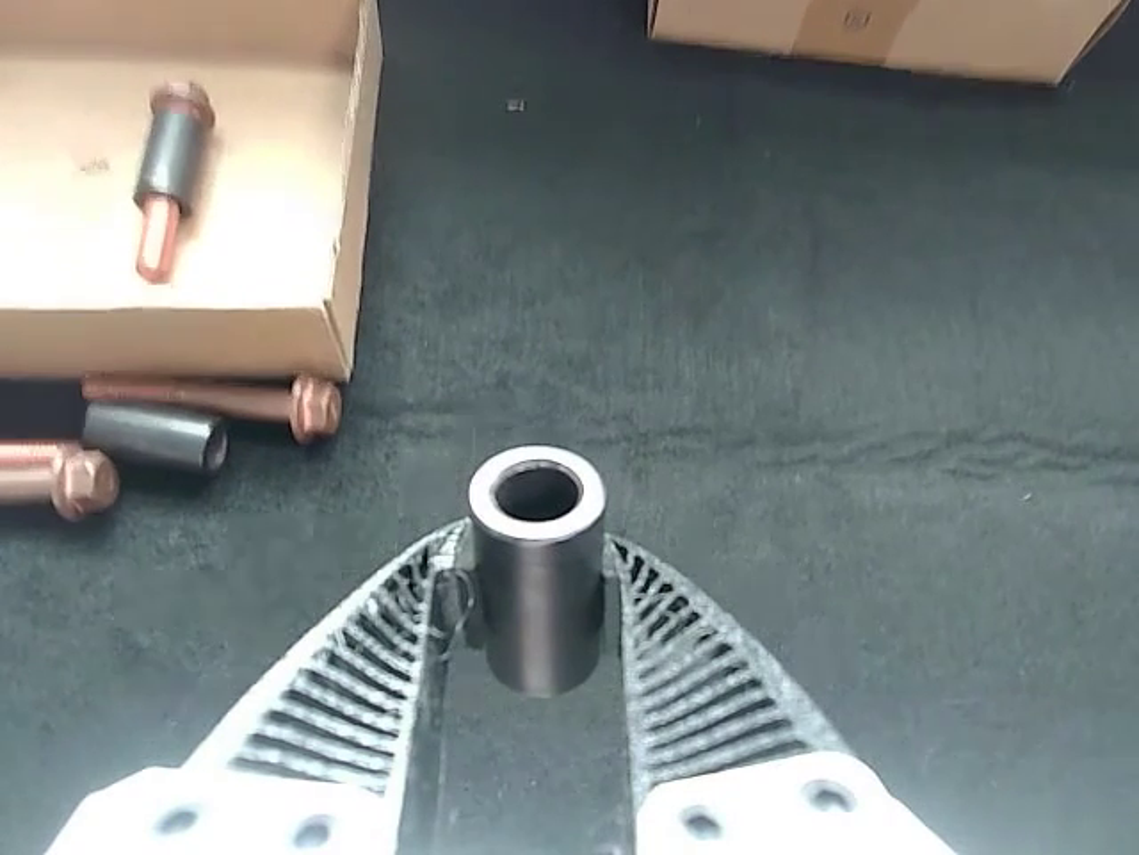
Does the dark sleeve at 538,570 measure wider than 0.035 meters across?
no
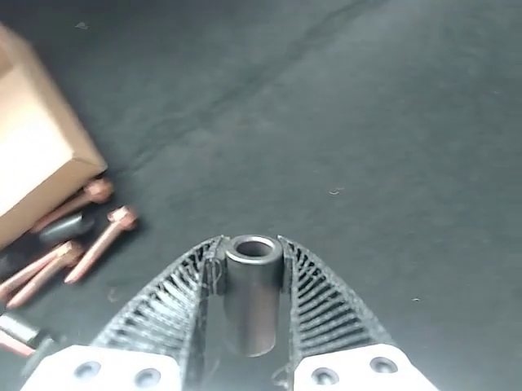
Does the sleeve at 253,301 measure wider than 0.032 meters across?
no
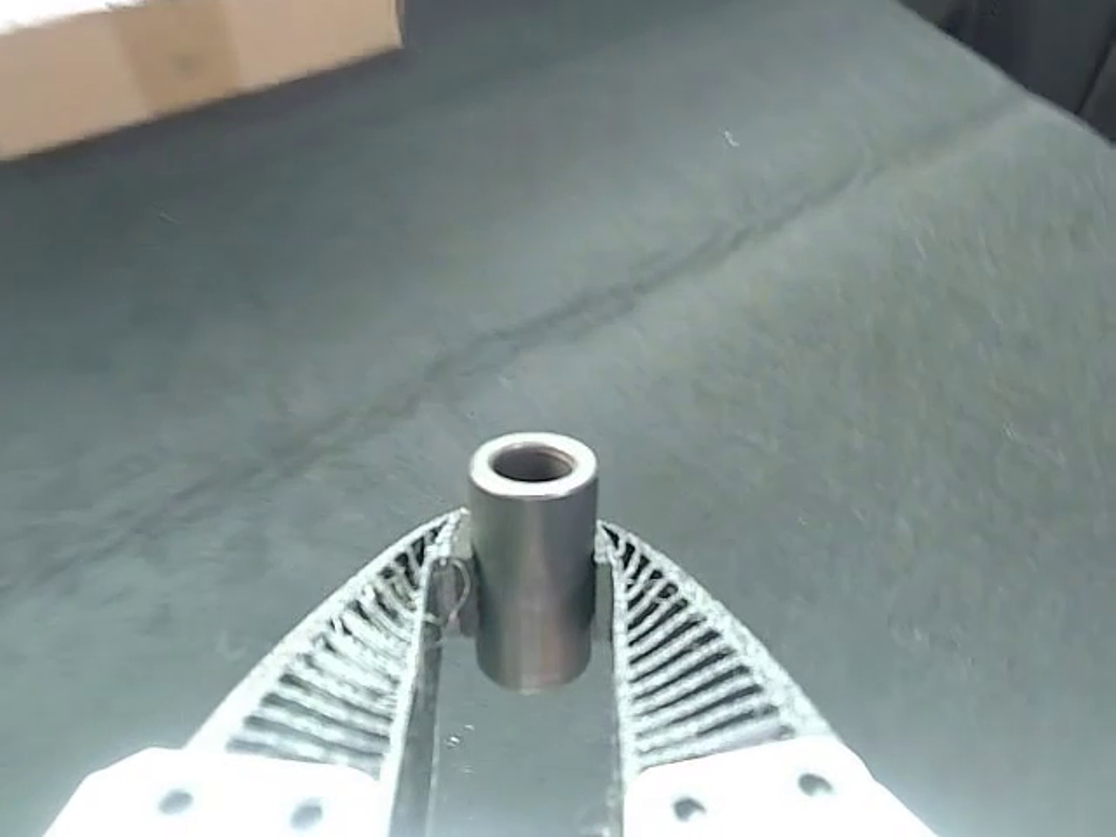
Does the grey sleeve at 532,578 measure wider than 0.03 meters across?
no
